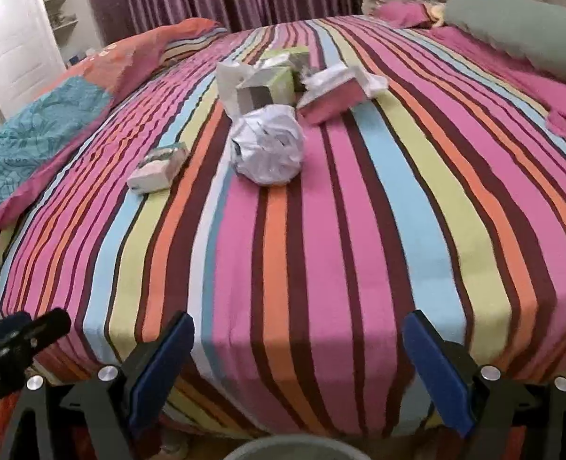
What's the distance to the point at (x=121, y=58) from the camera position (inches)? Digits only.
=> 26.0
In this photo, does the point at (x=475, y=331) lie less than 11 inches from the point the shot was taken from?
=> yes
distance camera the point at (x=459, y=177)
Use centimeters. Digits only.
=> 21.8
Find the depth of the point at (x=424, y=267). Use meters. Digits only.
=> 0.174
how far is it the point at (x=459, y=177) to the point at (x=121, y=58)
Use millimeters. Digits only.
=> 921
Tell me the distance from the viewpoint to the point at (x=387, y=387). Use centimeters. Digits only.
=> 17.6
